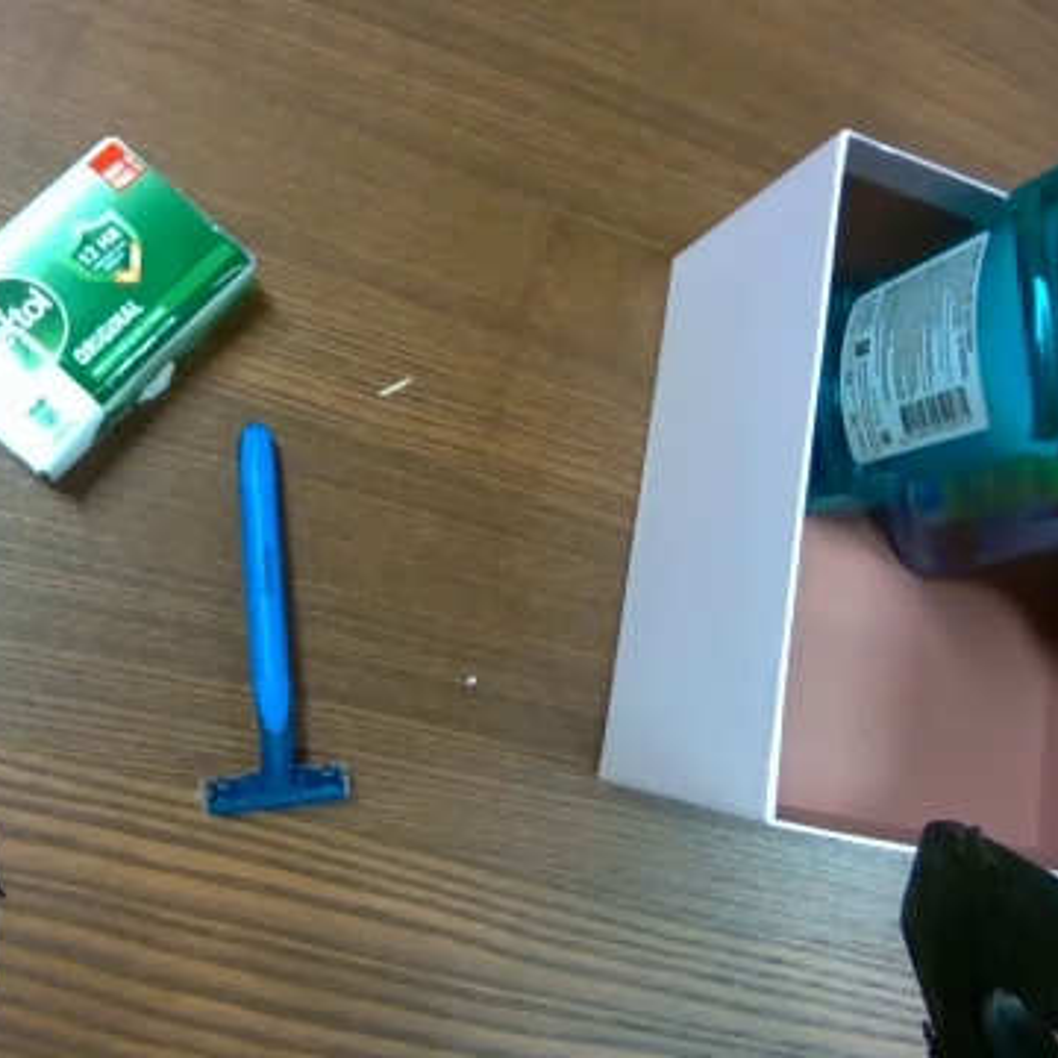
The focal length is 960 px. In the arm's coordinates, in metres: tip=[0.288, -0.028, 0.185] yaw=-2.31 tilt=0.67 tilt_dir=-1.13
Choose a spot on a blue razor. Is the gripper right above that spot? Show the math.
Blue razor: pixel (292, 783)
Where the gripper would land: (260, 744)
Error right in the picture ≈ 0.009 m
Error up in the picture ≈ -0.012 m
Picture right, in the arm's axes = (cos(yaw), sin(yaw)) = (cos(-2.31), sin(-2.31)) = (-0.674, -0.739)
Picture up, in the arm's axes = (-sin(yaw), cos(yaw)) = (0.739, -0.674)
Move = error right × picture right + error up × picture up = 0.009 × (-0.674, -0.739) + (-0.012) × (0.739, -0.674) = (-0.015, 0.001) m
New position = tip + move = (0.288, -0.028) + (-0.015, 0.001) = (0.273, -0.027) m
Length of the move = √((-0.015)² + 0.001²) = 0.015 m
Lined up (within 0.02 m)? 0.015 < 0.02, so yes
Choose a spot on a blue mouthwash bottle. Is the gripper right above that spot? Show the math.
Blue mouthwash bottle: pixel (1003, 354)
Where the gripper would land: (260, 744)
Error right in the picture ≈ 0.185 m
Error up in the picture ≈ 0.106 m
Picture right, in the arm's axes = (cos(yaw), sin(yaw)) = (cos(-2.31), sin(-2.31)) = (-0.674, -0.739)
Picture up, in the arm's axes = (-sin(yaw), cos(yaw)) = (0.739, -0.674)
Move = error right × picture right + error up × picture up = 0.185 × (-0.674, -0.739) + 0.106 × (0.739, -0.674) = (-0.046, -0.208) m
New position = tip + move = (0.288, -0.028) + (-0.046, -0.208) = (0.242, -0.236) m
Length of the move = √((-0.046)² + (-0.208)²) = 0.213 m
Lined up (within 0.02 m)? 0.213 ≥ 0.02, so no
